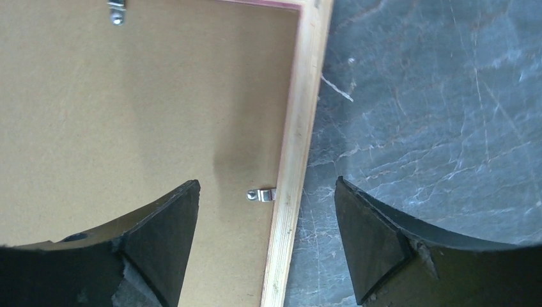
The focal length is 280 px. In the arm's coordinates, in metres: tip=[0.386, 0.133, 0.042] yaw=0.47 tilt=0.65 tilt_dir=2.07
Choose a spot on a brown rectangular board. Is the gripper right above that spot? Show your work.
Brown rectangular board: at (162, 100)
Going straight down, the gripper lands at: (268, 168)
Gap right in the image ≈ -0.065 m
Gap up in the image ≈ 0.044 m
Image right, in the arm's axes = (cos(yaw), sin(yaw)) = (cos(0.47), sin(0.47)) = (0.892, 0.453)
Image up, in the arm's axes = (-sin(yaw), cos(yaw)) = (-0.453, 0.892)
Move = gap right × image right + gap up × image up = -0.065 × (0.892, 0.453) + 0.044 × (-0.453, 0.892) = (-0.078, 0.010) m
Target = tip + move = (0.386, 0.133) + (-0.078, 0.010) = (0.308, 0.143) m
Distance to move = √((-0.078)² + 0.010²) = 0.079 m
Lined up (within 0.02 m)? 0.079 ≥ 0.02, so no
